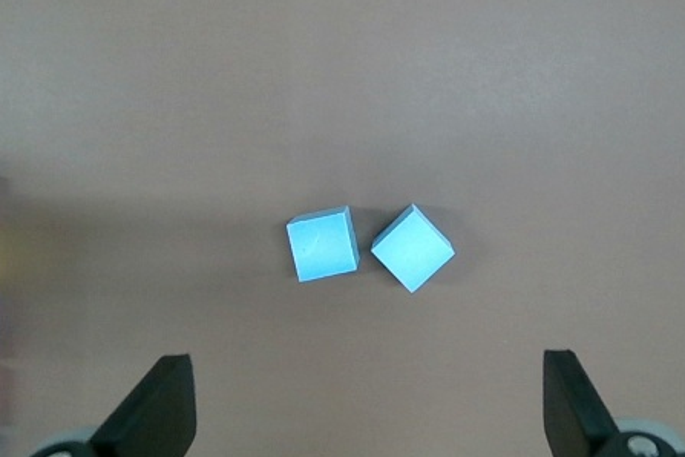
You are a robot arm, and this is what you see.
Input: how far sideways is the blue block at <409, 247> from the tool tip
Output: 1.6 centimeters to the right
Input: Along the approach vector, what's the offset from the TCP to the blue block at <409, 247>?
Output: 43.1 centimeters
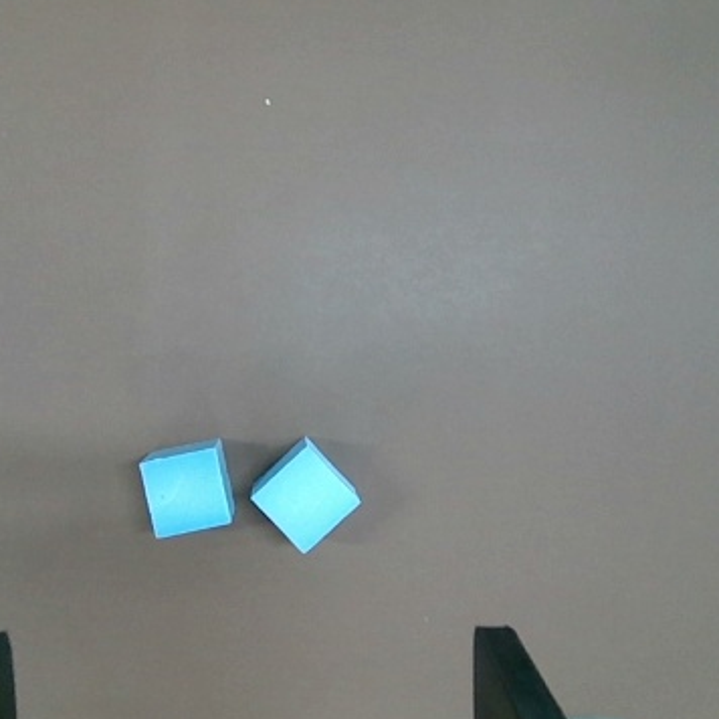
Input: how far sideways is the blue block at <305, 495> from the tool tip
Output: 2.3 centimeters to the right
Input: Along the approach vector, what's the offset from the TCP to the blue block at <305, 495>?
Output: 43.1 centimeters
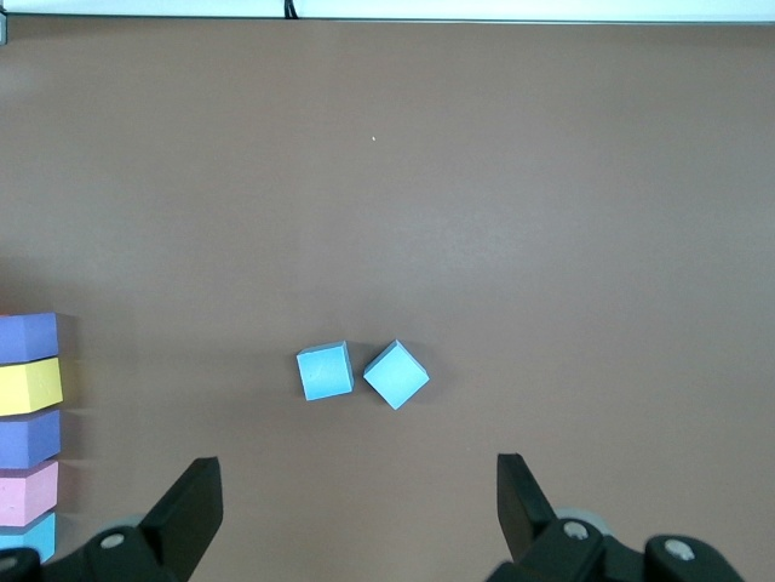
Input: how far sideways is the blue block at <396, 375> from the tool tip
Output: 2.3 centimeters to the right
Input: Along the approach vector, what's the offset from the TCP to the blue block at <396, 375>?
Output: 43.1 centimeters
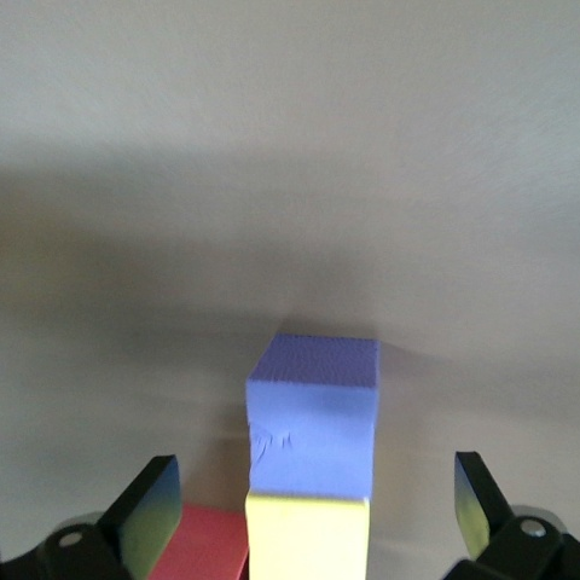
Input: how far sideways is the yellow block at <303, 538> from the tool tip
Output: 1.1 centimeters to the left
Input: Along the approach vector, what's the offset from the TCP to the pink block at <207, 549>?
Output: 10.3 centimeters
